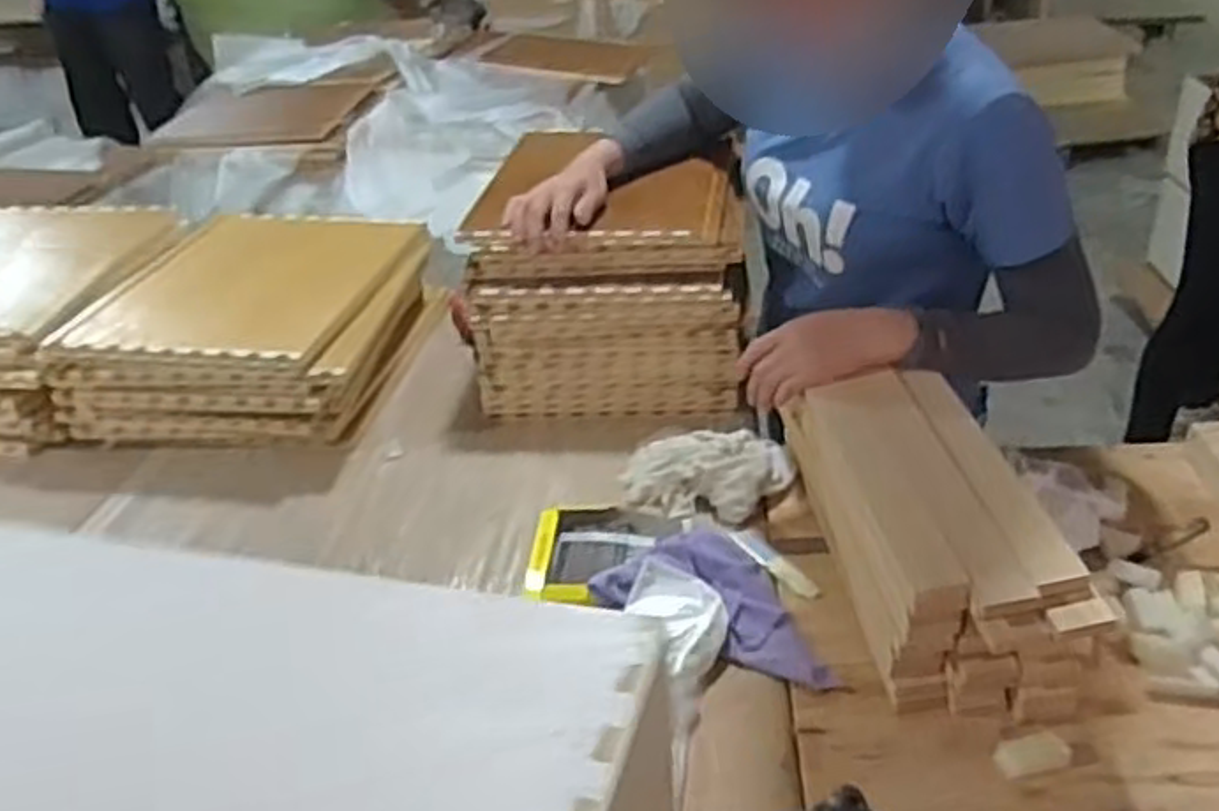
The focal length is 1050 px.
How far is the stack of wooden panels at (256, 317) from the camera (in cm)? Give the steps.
Edges: (48, 337), (409, 337)
Actual size ≈ 41.6 cm
Size in the image = 409 - 48 = 361 px
Depth = focal length * actual size / size in the image = 1050 * 41.6 / 361 = 121.0 cm
